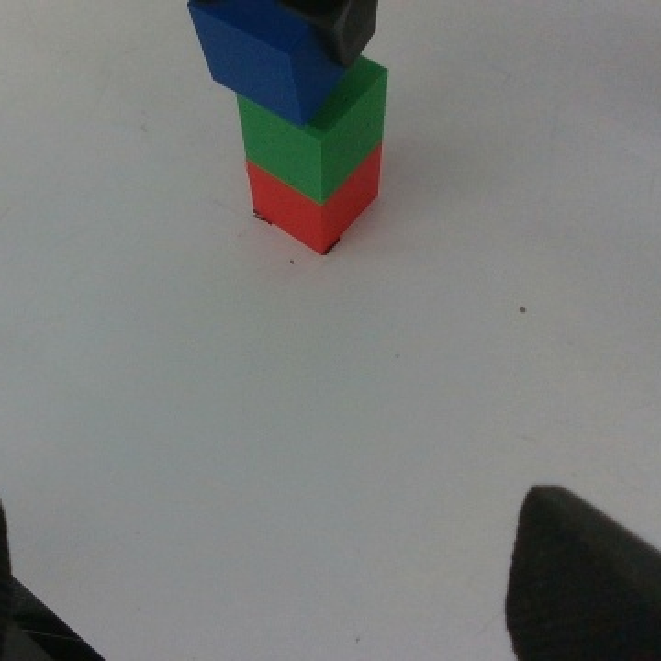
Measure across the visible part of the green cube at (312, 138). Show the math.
Real size: about 6.8 cm
Edges: (249, 159), (382, 117)
Size in pixels = sqrt((382 - 249)^2 + (159 - 117)^2) = 139 px
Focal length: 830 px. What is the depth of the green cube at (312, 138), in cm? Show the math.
Depth = focal length * real size / size in pixels = 830 * 6.8 / 139 = 40.6 cm
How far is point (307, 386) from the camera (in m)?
0.428
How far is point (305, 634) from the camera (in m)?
0.379
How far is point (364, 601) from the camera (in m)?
0.381
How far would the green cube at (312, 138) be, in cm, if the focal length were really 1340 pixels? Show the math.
Depth = focal length * real size / size in pixels = 1340 * 6.8 / 139 = 65.6 cm
